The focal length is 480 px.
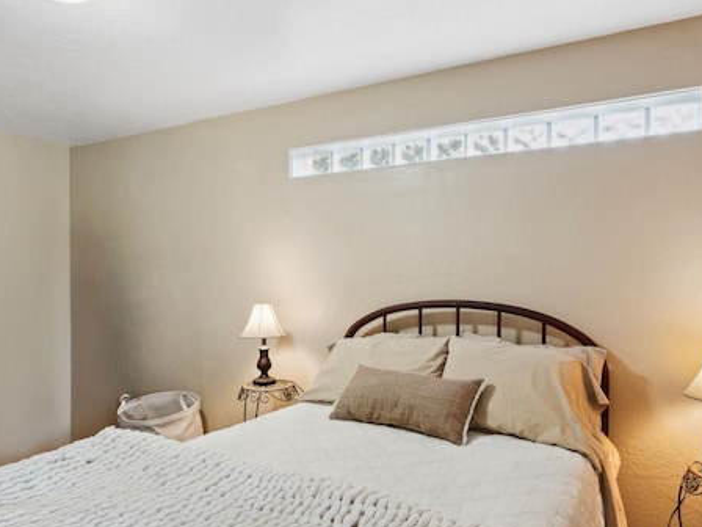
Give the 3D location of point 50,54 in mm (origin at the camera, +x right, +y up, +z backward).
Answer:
(-1430, 994, -2418)

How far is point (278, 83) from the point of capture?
9.17 ft

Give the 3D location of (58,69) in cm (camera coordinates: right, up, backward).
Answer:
(-150, 99, -260)

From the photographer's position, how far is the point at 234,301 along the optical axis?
3292 mm

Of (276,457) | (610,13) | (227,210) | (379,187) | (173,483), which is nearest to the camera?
(173,483)

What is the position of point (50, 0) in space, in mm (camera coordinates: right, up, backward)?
(-1156, 1010, -1965)

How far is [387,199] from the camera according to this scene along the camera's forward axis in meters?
2.73

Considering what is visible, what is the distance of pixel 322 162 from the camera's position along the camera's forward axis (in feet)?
9.99

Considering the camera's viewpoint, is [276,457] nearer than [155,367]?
Yes

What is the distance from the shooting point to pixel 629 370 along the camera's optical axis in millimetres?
2083

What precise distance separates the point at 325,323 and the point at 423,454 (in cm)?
131

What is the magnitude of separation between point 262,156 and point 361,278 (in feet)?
3.56

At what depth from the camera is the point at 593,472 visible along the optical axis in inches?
65.0

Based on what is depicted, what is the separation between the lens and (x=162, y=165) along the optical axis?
12.0ft

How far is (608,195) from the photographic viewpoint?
217 centimetres

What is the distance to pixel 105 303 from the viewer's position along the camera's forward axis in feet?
12.7

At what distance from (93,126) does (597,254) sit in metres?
3.38

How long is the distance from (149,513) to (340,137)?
2.23 m

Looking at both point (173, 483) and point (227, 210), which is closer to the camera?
point (173, 483)

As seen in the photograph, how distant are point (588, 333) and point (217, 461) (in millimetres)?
1686

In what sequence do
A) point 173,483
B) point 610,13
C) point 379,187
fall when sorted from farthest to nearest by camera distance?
point 379,187 → point 610,13 → point 173,483

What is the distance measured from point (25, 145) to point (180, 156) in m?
1.25
